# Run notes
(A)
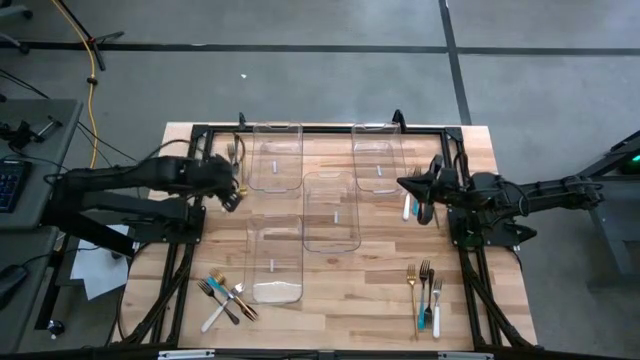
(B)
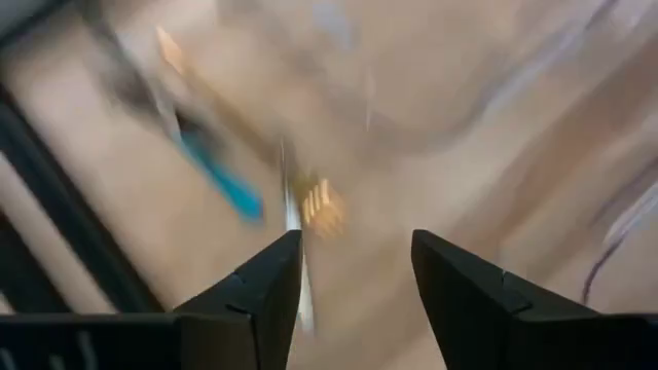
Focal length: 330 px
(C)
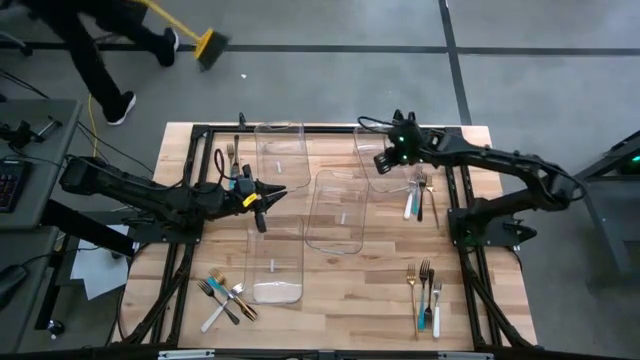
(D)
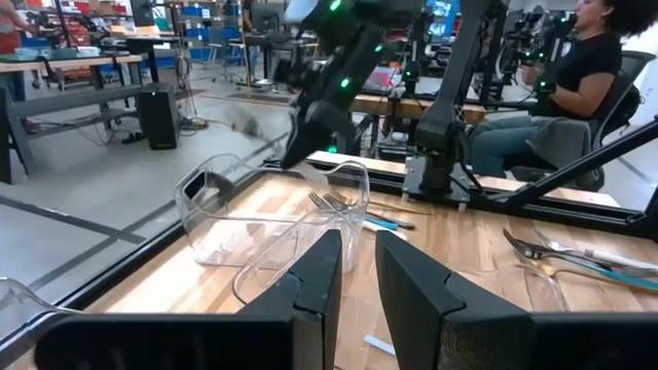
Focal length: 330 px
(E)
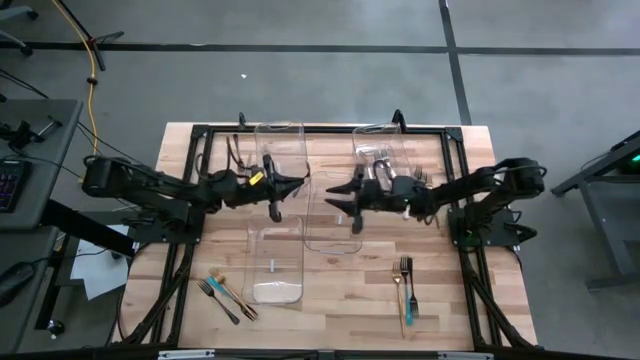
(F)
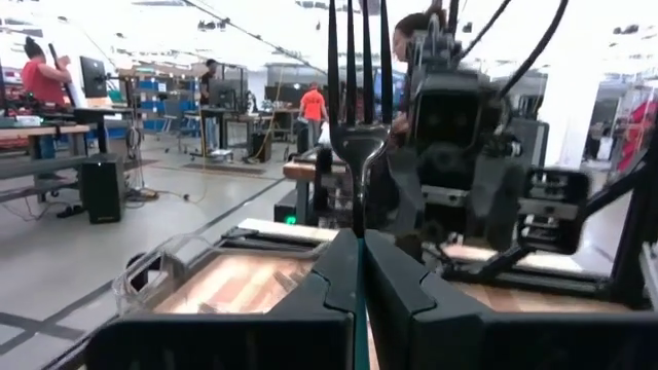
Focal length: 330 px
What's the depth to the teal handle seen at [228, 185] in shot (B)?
9.9 inches
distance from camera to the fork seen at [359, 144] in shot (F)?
4.8 inches
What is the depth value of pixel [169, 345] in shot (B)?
1.4 inches
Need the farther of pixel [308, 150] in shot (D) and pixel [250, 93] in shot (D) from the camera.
pixel [250, 93] in shot (D)
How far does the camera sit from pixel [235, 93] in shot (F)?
211.4 inches
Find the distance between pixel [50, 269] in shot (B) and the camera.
9.4 inches
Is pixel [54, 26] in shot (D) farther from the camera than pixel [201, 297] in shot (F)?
yep
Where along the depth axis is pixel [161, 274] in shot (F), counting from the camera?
19.3 inches
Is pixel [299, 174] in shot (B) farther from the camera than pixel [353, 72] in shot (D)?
nope
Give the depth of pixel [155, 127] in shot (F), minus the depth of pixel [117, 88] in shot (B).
208.1 inches
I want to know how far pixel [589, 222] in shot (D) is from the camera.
22.8 inches
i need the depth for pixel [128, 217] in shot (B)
9.8 inches
